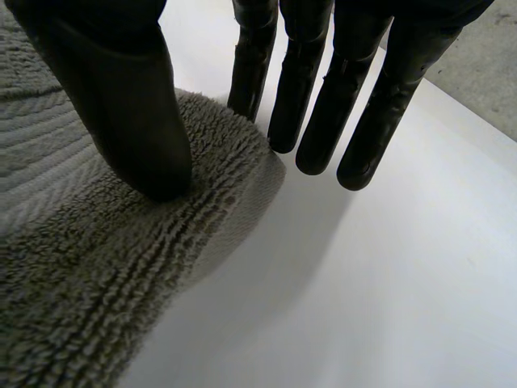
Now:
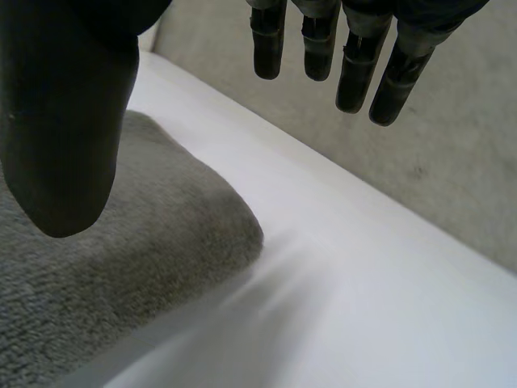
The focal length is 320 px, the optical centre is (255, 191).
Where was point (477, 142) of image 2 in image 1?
out of view
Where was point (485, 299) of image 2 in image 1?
[448, 140]
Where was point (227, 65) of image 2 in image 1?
out of view
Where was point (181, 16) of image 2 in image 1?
out of view
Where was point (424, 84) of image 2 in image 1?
out of view
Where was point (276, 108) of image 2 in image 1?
out of view
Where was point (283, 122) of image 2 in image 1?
out of view
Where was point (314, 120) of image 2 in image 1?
out of view
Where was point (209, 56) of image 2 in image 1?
out of view
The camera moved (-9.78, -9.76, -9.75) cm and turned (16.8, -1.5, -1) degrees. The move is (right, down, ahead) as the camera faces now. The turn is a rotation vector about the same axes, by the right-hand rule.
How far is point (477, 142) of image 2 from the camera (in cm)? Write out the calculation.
Same point in image 1: out of view, so can't triangulate
Estimated depth: about 54.8 cm
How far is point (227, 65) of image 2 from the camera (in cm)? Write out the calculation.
Same point in image 1: out of view, so can't triangulate
Estimated depth: about 77.4 cm
